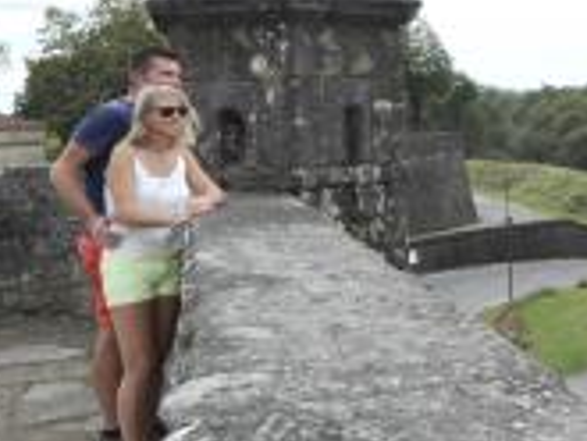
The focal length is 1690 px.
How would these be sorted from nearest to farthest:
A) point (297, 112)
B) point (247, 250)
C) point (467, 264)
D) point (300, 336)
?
point (300, 336)
point (247, 250)
point (297, 112)
point (467, 264)

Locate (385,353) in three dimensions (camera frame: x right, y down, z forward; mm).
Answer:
(310, 450, 5725)

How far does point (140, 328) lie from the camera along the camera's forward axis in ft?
19.8

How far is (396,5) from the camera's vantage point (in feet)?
38.1

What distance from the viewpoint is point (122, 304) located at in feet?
19.9

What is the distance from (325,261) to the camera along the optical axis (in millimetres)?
7944

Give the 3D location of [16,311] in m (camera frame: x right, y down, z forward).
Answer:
(-1.50, 0.50, 9.73)

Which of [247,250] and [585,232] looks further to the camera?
[585,232]

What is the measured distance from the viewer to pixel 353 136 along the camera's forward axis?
11785 mm

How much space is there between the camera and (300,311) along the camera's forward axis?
6537 mm

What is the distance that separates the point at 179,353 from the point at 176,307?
0.41m

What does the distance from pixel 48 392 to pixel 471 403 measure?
3039 mm

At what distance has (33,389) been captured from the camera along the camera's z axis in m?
7.73

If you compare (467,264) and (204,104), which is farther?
(467,264)

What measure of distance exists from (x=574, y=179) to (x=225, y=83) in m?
63.8

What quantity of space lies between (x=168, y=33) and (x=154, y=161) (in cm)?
569

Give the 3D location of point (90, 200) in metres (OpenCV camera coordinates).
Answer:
(-0.76, -0.08, 6.69)

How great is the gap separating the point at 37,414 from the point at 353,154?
195 inches

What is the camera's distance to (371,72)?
463 inches

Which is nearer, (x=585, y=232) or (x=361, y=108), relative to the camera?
(x=361, y=108)

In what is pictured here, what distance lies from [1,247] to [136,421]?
423 cm

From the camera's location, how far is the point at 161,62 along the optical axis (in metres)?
6.44

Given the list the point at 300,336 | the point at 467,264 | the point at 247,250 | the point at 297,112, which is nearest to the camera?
the point at 300,336
